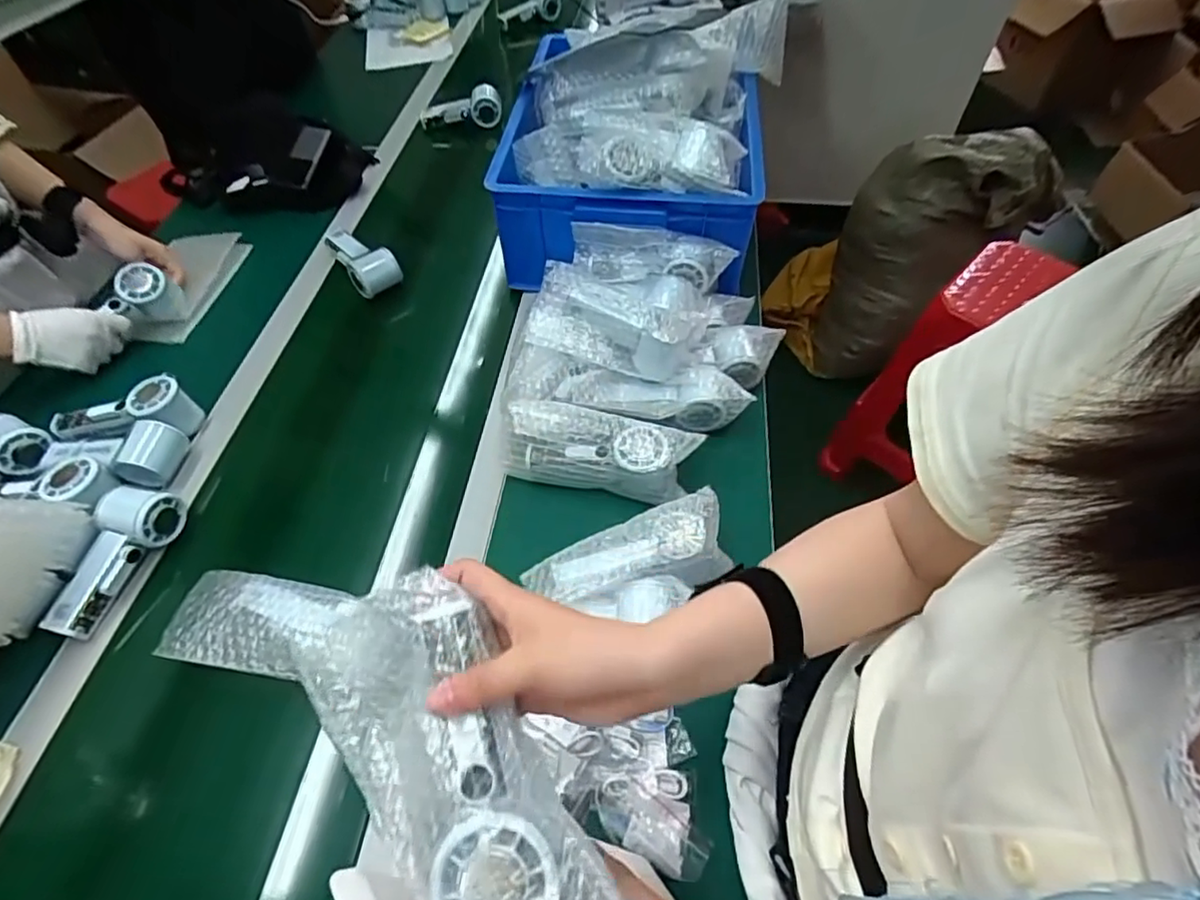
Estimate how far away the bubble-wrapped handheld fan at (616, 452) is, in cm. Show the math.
Edge pixels: (503, 408), (699, 445)
True size ≈ 21.7 cm
Size in the image = √((699 − 503)² + (445 − 408)²) = 199 px
Focal length ≈ 600 px
Depth = focal length × true size ÷ size in the image = 600 × 21.7 ÷ 199 = 65.4 cm
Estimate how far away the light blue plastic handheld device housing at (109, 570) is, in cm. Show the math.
Edge pixels: (153, 491), (78, 639)
True size ≈ 16.7 cm
Size in the image = √((153 − 78)² + (639 − 491)²) = 166 px
Depth = focal length × true size ÷ size in the image = 600 × 16.7 ÷ 166 = 60.4 cm
